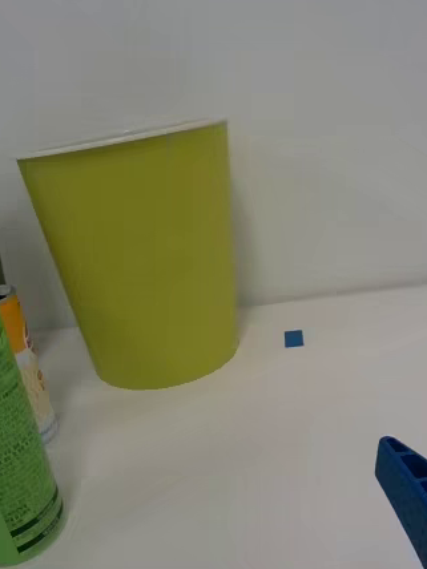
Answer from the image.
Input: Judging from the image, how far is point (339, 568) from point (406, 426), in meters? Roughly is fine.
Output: 0.14 m
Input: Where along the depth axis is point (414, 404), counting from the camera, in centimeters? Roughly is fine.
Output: 41 cm
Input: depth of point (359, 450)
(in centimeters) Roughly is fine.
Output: 37 cm
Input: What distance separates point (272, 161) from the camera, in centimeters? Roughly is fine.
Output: 60 cm
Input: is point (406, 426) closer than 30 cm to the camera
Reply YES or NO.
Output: NO
